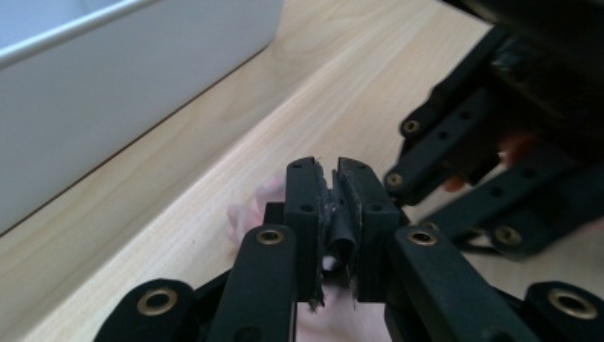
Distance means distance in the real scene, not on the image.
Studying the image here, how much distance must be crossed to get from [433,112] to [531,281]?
12.2 cm

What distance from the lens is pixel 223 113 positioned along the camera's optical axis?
207 mm

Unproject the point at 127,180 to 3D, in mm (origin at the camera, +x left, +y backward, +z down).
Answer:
(89, -168, 5)

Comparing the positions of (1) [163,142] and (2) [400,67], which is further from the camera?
(2) [400,67]

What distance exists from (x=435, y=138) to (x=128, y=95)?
136 millimetres

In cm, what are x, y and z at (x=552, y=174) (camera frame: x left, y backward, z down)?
(-7.4, -9.8, 0.1)

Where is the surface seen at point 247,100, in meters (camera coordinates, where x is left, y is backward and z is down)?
(0.036, -0.219, -0.047)

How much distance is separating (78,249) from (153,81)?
0.085 meters

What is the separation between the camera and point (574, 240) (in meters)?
0.204

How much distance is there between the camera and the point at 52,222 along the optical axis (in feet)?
0.487

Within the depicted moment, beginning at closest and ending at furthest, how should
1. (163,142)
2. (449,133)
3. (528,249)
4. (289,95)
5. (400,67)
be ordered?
1. (528,249)
2. (449,133)
3. (163,142)
4. (289,95)
5. (400,67)

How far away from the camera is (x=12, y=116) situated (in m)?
0.111

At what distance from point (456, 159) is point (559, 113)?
33mm

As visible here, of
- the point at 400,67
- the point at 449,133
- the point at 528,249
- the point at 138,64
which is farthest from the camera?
the point at 400,67

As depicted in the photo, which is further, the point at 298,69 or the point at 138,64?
the point at 298,69

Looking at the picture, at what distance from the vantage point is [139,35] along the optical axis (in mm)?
136

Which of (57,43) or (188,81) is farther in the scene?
(188,81)

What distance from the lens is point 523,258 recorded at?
9.8 cm

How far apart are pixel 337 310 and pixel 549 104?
0.109 meters

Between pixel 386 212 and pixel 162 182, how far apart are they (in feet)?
0.454

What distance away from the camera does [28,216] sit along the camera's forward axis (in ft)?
0.484

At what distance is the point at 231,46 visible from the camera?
0.668 ft

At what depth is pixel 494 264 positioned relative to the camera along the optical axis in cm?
18.2
